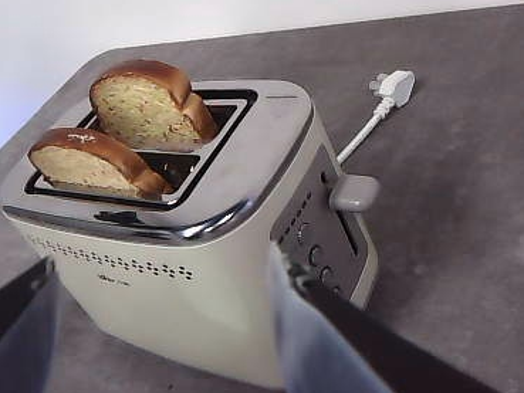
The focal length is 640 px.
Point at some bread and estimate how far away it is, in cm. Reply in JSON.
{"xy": [145, 102], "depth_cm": 47.5}
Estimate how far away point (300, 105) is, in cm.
41.7
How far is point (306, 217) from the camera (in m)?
0.407
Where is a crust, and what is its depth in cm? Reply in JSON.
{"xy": [88, 141], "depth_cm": 42.3}
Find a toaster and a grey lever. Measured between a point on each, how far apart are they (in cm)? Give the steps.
Toaster: at (166, 271), depth ≈ 40.5 cm
Grey lever: at (352, 195), depth ≈ 41.4 cm
Difference in the image plane ≈ 13.0 cm
Depth difference = 41.4 − 40.5 = 0.9 cm
Total distance = √(difference in the image plane² + depth difference²) = √(13.0² + 0.9²) = 13.0 cm
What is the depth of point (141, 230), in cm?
39.3
